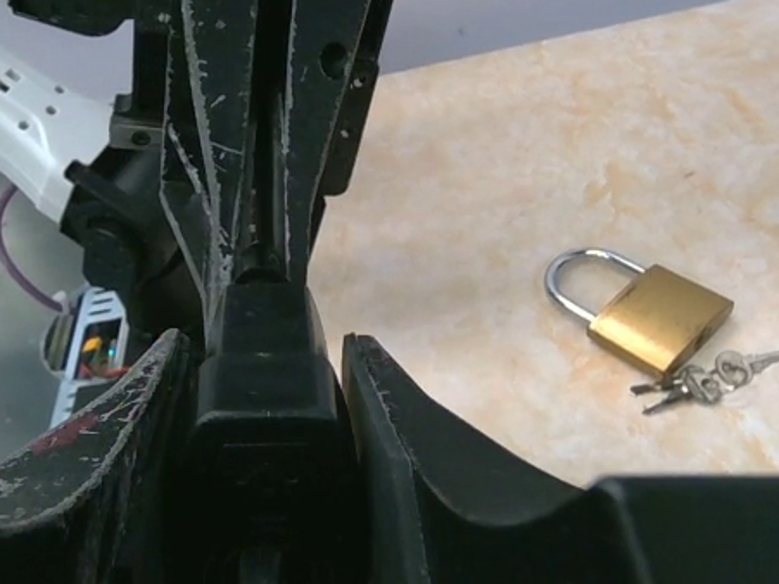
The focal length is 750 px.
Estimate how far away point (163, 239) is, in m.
0.44
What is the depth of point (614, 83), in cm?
60.9
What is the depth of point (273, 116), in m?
0.19
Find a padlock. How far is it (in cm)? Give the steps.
Location: (665, 313)
Opposite edges: (548, 266), (703, 343)
Size in the image = √((703 - 548)² + (343 - 266)²) = 173 px
Real size ≈ 10.3 cm
Distance = focal length × real size / size in the image = 750 × 10.3 / 173 = 44.7 cm
